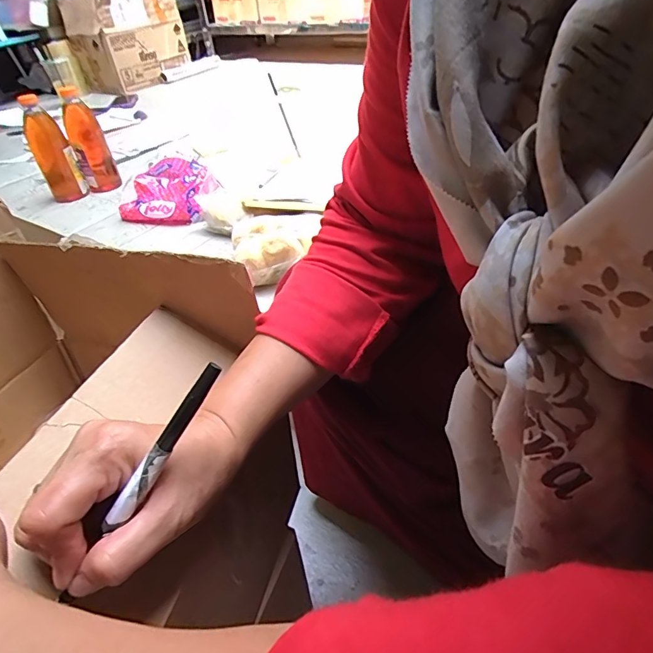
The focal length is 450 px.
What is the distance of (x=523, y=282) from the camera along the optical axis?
131 millimetres

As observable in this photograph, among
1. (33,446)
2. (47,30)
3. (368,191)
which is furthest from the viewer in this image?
(47,30)

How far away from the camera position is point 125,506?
0.667ft

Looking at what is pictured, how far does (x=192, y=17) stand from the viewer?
2046 mm

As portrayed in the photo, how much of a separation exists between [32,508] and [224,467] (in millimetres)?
90

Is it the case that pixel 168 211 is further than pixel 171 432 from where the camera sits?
Yes

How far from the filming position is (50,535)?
18.1 cm

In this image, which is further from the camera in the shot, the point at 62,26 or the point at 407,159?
the point at 62,26

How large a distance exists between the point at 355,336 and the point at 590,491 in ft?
0.63

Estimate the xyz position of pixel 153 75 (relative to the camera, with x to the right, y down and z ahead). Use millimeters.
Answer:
(-714, -1037, 1869)

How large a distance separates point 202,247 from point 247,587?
53.1 centimetres

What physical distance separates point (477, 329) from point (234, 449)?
16.7cm

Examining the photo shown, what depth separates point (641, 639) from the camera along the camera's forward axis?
0.07 metres

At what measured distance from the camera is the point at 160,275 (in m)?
0.34

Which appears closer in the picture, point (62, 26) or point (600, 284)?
point (600, 284)

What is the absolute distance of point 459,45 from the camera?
0.453ft

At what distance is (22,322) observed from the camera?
0.38m

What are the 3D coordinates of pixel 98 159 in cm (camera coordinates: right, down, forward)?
(-54.3, -39.8, 107.7)

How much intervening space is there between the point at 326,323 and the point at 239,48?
2.36 metres

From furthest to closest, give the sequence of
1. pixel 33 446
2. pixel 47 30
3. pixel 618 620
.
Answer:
1. pixel 47 30
2. pixel 33 446
3. pixel 618 620

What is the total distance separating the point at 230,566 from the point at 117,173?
972 millimetres

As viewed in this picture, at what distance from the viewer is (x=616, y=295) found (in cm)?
9.6

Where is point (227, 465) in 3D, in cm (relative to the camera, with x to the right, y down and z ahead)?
(-5.5, 7.7, 24.8)
